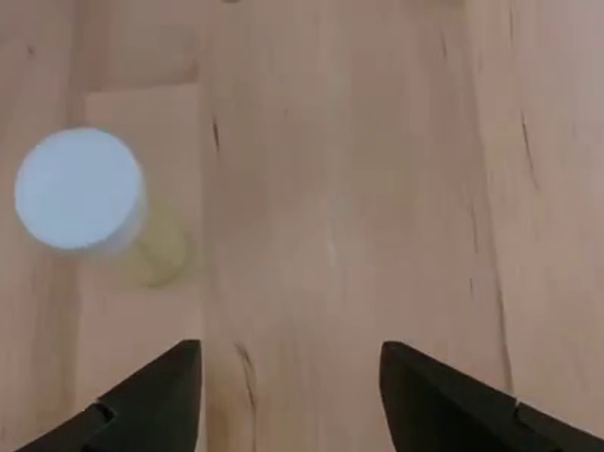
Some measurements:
the move, not forward, that aims the claw at the white cap at (80, 194)? Roughly 4.6 centimetres to the left and 3.6 centimetres up.
Estimate how far from the lens the white cap at (80, 194) is. The white cap at (80, 194) sits about 10.1 centimetres away.
